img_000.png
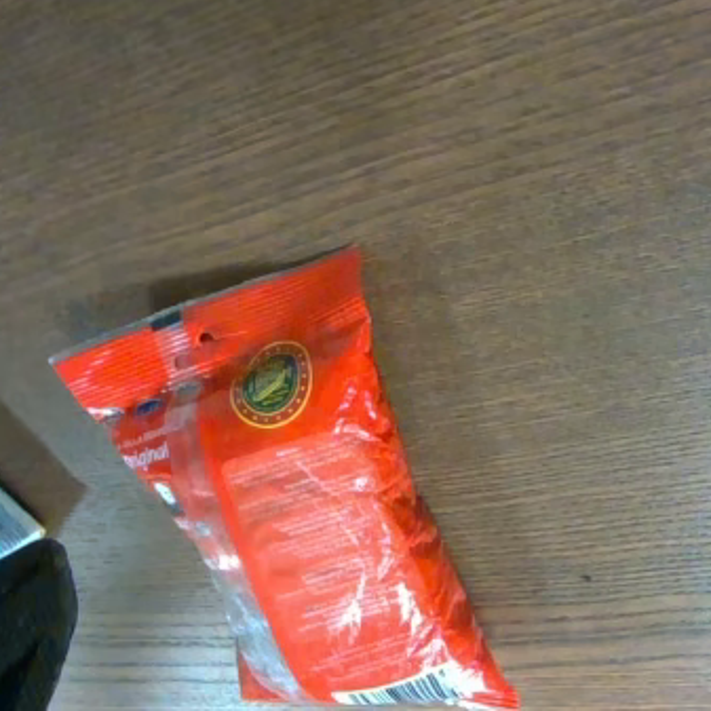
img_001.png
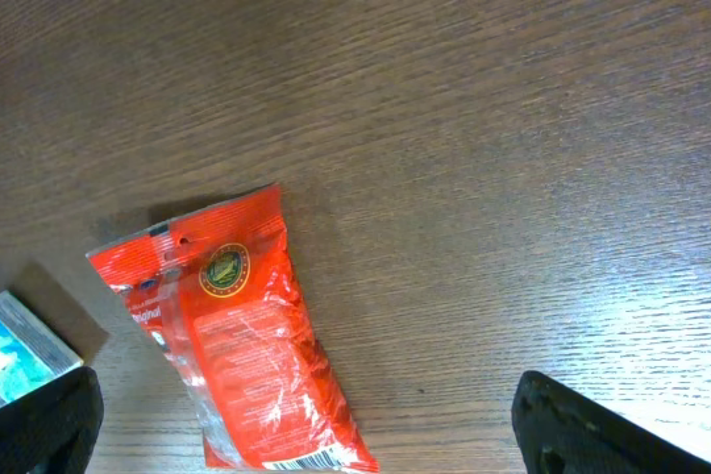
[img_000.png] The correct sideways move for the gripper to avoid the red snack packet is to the right.
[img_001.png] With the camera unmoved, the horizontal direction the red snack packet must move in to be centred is right.
